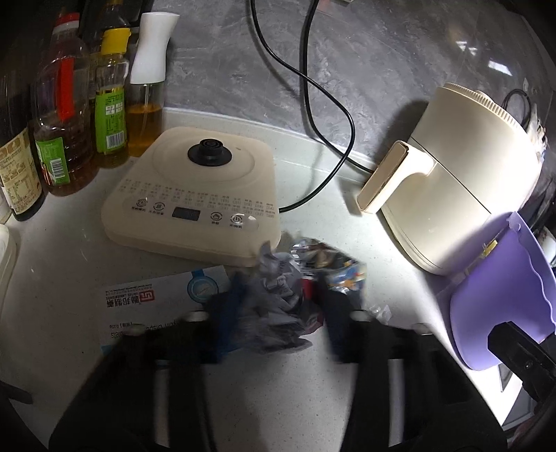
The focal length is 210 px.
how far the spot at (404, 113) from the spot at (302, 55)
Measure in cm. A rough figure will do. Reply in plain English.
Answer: About 21 centimeters, straight-line.
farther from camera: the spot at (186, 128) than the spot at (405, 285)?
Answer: Yes.
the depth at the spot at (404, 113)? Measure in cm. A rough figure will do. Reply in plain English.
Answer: About 31 centimeters from the camera.
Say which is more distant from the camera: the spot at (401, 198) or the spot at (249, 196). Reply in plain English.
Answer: The more distant is the spot at (401, 198).
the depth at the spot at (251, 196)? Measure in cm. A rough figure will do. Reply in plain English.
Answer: Close to 22 centimeters.
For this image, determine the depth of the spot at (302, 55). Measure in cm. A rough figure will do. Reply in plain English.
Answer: About 24 centimeters.
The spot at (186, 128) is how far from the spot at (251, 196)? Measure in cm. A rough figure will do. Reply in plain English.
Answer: Around 18 centimeters.
